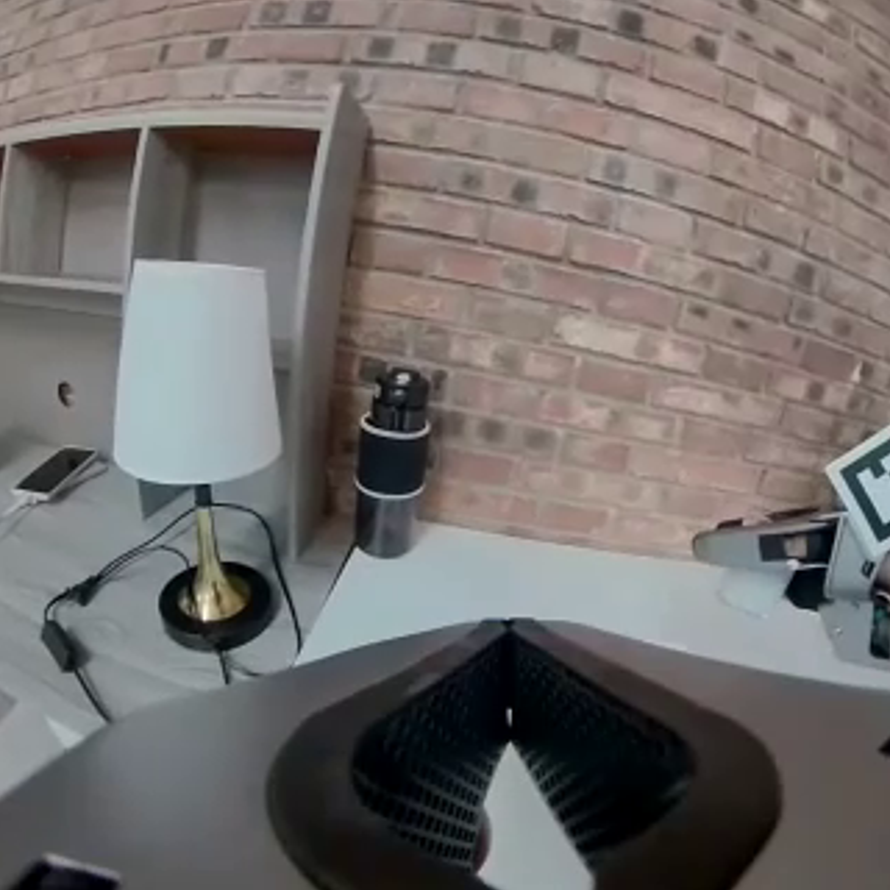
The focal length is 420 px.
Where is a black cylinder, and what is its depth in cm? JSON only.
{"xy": [393, 429], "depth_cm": 50.2}
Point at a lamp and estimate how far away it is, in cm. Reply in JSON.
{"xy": [196, 415], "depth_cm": 29.3}
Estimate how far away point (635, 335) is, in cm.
59.2
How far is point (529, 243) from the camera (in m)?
0.554
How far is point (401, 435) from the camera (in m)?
0.503
